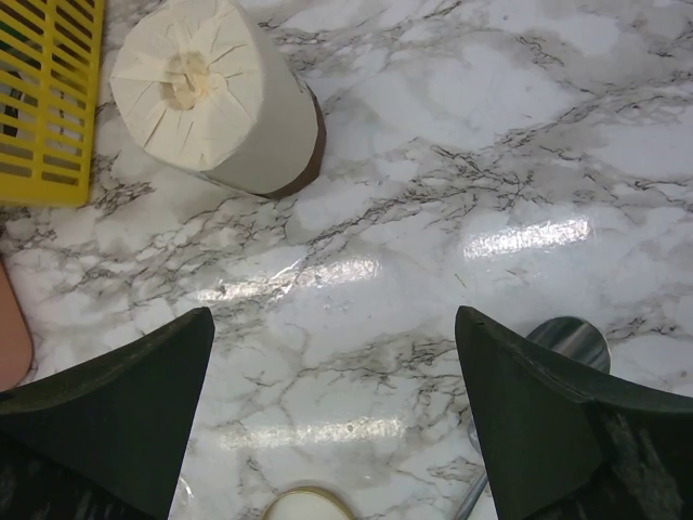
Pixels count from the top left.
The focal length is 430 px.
Measured point to point, the surface at (218,76) and the surface at (145,52) are 6 cm apart.
In this image, the depth of the surface at (145,52) is roughly 27 cm.
Weighing the surface at (456,30) against the surface at (126,231) for camera distance, the nearer is the surface at (456,30).
The surface at (218,76) sits 26 cm from the camera.
Relative to the camera, the surface at (35,183) sits at a depth of 35 cm.
